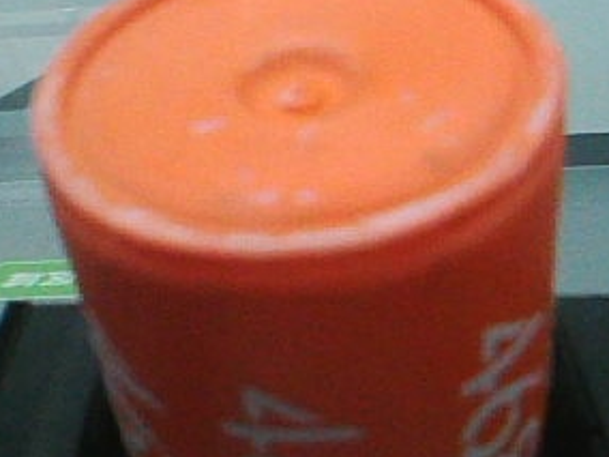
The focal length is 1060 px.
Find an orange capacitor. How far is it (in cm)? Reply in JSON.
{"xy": [305, 247], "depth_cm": 7.5}
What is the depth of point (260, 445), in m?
0.083
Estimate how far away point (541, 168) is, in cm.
8.2
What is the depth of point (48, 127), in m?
0.087
